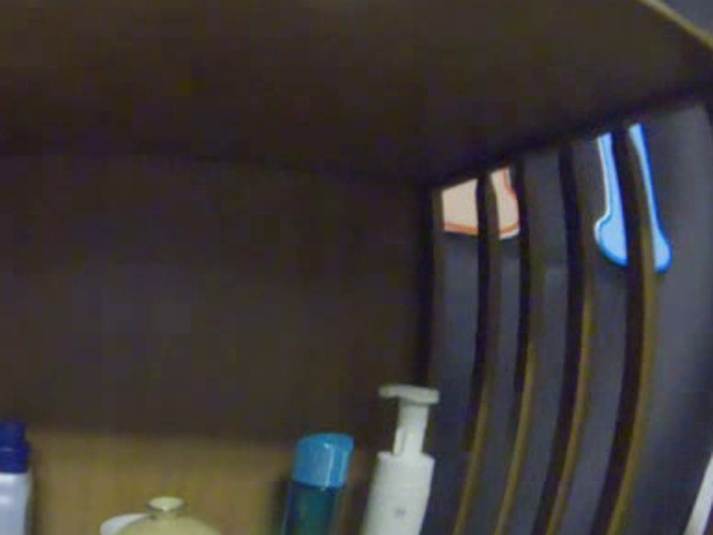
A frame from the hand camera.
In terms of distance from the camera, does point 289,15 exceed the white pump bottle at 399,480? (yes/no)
No
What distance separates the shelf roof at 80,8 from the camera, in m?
That's 0.231 m.
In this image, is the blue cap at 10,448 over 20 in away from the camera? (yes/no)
No
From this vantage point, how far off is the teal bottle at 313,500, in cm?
37.4 cm or so.
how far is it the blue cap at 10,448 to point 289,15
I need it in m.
~0.322 m
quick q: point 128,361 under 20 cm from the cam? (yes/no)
No
